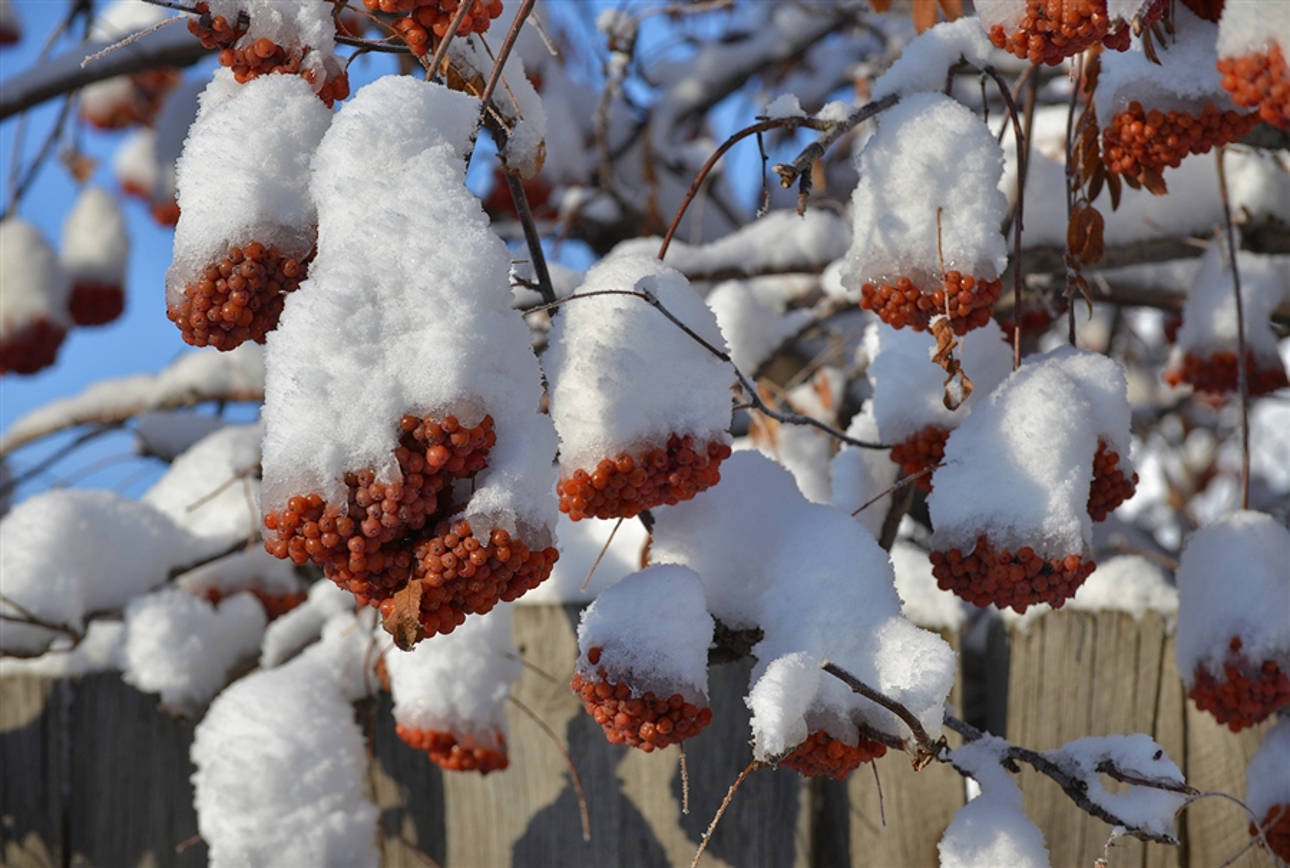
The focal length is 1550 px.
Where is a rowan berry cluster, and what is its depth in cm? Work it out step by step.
Pixel: (642, 480)
Endpoints: (561, 503), (728, 456)
Apparent span = √((728 − 561)² + (503 − 456)²) = 173 px
Actual span ≈ 6.4 cm
Depth = focal length × actual span ÷ apparent span = 1550 × 6.4 ÷ 173 = 57.3 cm
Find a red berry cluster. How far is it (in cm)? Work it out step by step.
Pixel: (413, 530)
Endpoints: (267, 516), (556, 553)
Apparent span = √((556 − 267)² + (553 − 516)²) = 291 px
Actual span ≈ 9.5 cm
Depth = focal length × actual span ÷ apparent span = 1550 × 9.5 ÷ 291 = 50.6 cm
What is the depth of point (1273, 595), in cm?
69.7
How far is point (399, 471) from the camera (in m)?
0.496
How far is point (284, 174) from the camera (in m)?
0.557
